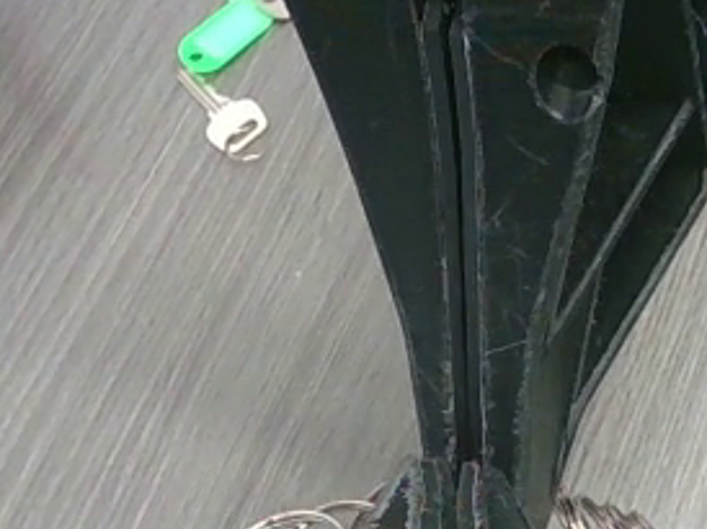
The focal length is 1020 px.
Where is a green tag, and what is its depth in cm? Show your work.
Position in the image: (210, 47)
Edges: (187, 66), (261, 6)
Span in the image = √((261 − 187)² + (66 − 6)²) = 95 px
Real span ≈ 4.2 cm
Distance from the camera = focal length × real span / span in the image = 1020 × 4.2 / 95 = 45.1 cm
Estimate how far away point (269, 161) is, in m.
0.42
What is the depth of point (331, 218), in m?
0.41
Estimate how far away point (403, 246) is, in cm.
14.3
